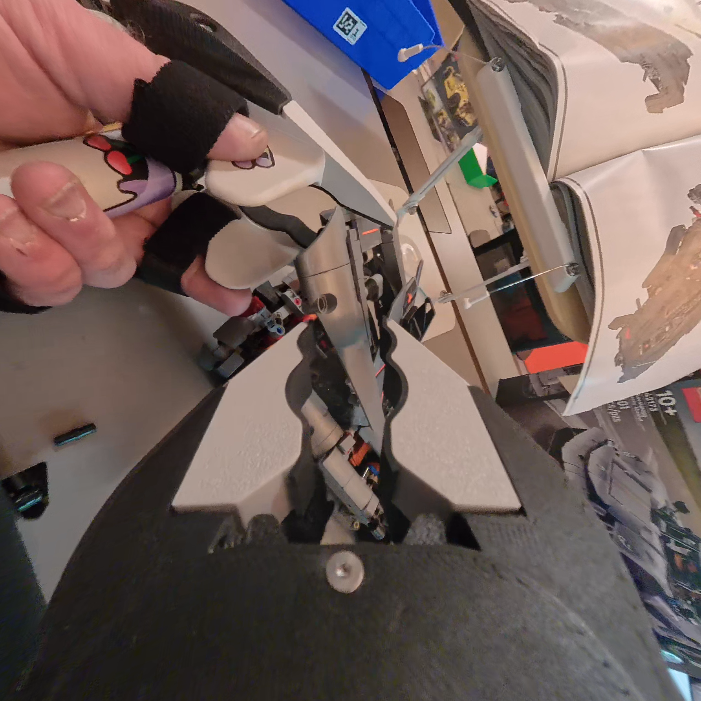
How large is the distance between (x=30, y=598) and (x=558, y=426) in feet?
1.759

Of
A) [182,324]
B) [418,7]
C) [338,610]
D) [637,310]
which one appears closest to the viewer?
[338,610]

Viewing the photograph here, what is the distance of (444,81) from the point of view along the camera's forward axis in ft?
5.651

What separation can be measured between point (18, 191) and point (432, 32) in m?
0.602

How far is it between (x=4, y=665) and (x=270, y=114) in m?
0.232

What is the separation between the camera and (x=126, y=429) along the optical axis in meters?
0.174

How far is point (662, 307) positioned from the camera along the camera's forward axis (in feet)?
0.905

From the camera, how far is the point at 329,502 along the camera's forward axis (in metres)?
0.221

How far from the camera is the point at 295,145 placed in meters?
0.130

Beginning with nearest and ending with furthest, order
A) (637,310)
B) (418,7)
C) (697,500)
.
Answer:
(637,310) < (697,500) < (418,7)

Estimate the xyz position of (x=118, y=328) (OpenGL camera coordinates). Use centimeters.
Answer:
(-13.7, 1.3, -18.5)

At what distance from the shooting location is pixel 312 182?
0.136 meters

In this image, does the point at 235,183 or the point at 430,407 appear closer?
the point at 430,407

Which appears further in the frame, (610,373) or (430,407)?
(610,373)

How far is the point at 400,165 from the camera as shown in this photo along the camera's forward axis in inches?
20.28

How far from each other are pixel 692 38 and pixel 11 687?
0.594m

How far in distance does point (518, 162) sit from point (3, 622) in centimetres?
42.2

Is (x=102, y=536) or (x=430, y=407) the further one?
(x=430, y=407)

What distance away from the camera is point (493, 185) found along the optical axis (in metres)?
2.255

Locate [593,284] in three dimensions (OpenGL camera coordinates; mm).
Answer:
(206, 55, -270)

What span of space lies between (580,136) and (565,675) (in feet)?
1.146

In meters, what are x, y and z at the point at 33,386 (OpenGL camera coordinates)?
(-0.155, -0.018, -0.153)

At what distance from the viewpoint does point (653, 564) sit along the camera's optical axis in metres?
0.408
